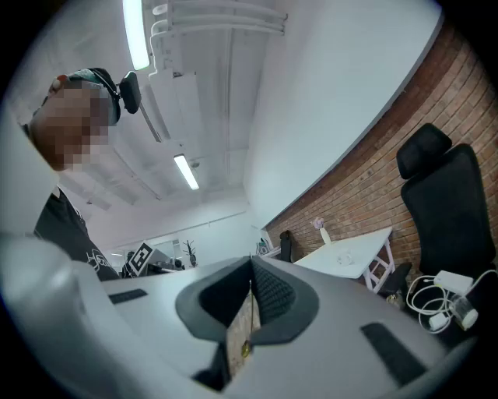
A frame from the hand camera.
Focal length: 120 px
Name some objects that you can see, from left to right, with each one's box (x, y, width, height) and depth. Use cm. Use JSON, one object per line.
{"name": "black office chair", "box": [279, 231, 13, 32], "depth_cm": 211.1}
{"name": "pink flower", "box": [313, 217, 11, 12], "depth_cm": 119.7}

